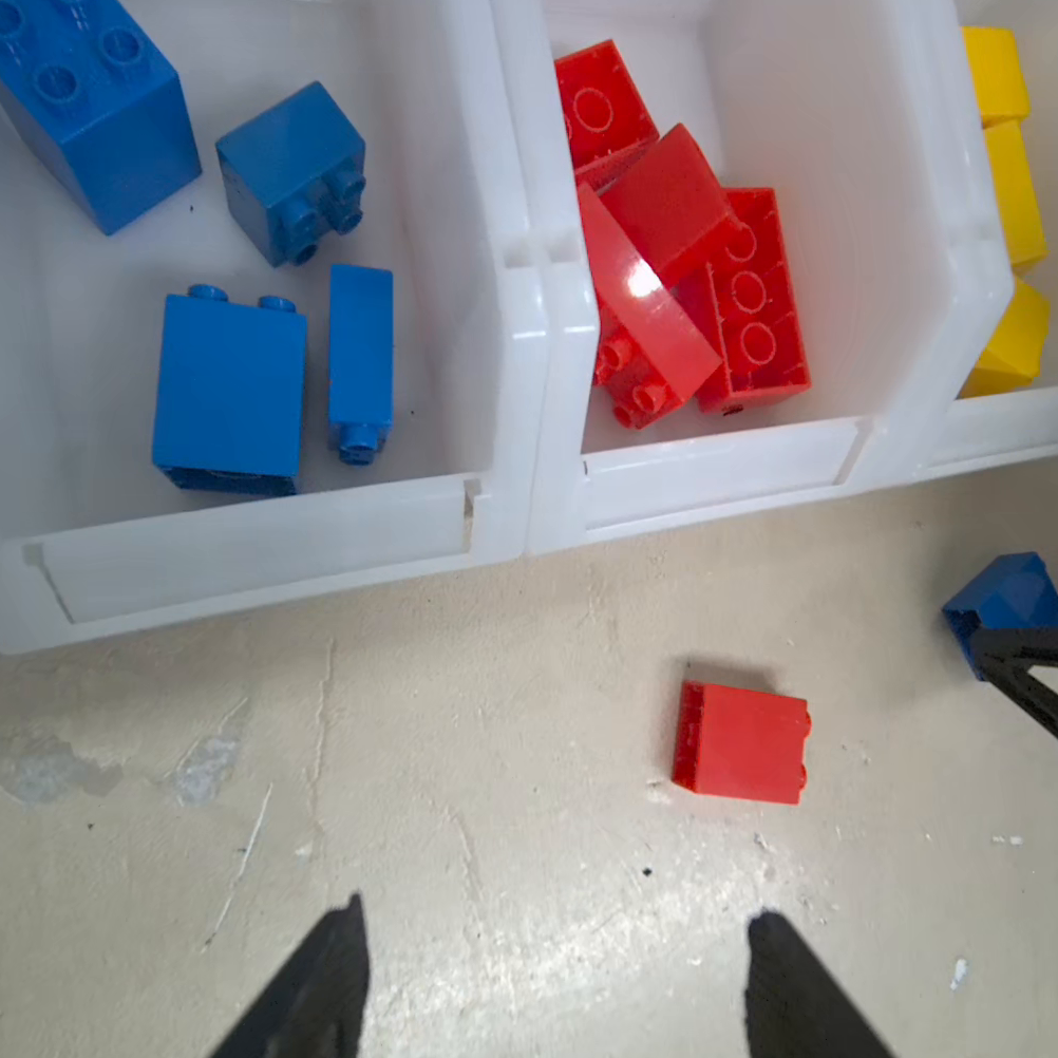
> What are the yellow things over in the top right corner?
Toy building bricks
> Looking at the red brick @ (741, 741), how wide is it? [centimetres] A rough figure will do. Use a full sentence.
A grasp on the red brick @ (741, 741) requires a jaw opening of about 4cm.
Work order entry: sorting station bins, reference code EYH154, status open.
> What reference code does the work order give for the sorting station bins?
The reference code given is EYH154.
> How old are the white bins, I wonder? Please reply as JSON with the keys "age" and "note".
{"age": null, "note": "The age of the white bins can't be told from the photo."}
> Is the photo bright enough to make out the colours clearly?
Yes, it's well lit
